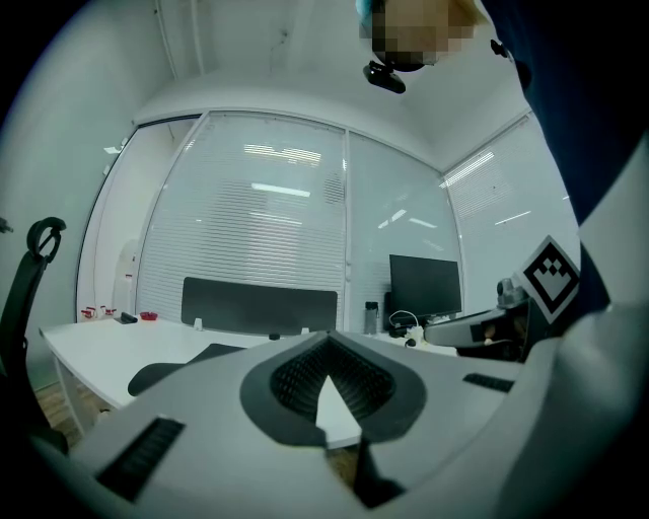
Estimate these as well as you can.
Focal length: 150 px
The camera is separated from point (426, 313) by 779mm.
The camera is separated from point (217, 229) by 722mm.
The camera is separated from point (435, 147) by 1534mm.
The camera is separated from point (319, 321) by 749mm.
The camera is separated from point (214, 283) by 642mm.
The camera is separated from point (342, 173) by 1021mm.
